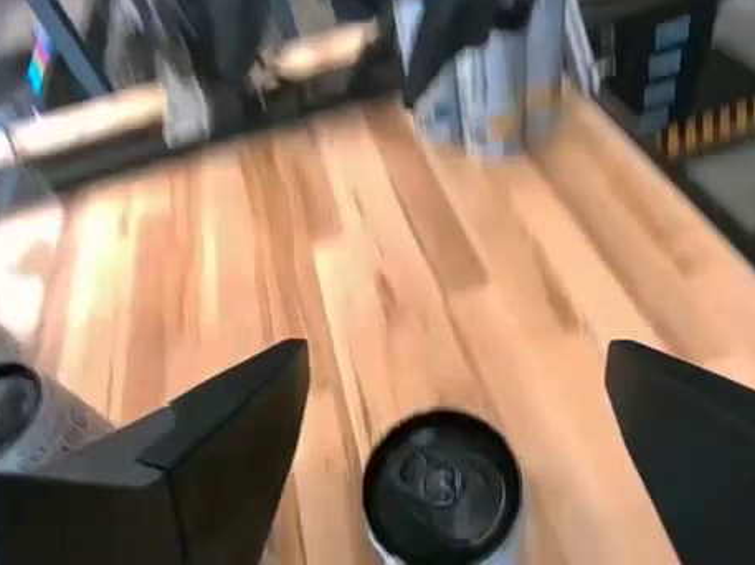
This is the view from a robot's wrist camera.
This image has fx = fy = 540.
Query: Describe the move, relative to the hand, that would put the fingertips at the silvery soda can at (7, 422). Say it as you would aloud.
Result: eighteen centimetres to the left, eight centimetres down, nine centimetres forward
Query: What lateral and vertical jog brings the TCP onto the line toward the black-topped soda can at (440, 483)? Say it as you would aloud.
Result: zero centimetres to the left, seven centimetres down
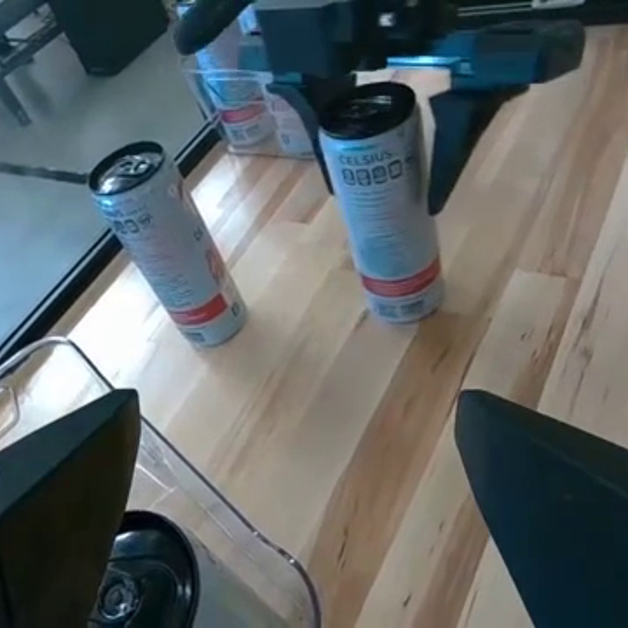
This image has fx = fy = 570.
Query: Describe the move, relative to the hand, that would put the fingertips at the silvery soda can at (171, 587). Say it as you would aloud.
Result: four centimetres to the left, eight centimetres down, three centimetres forward
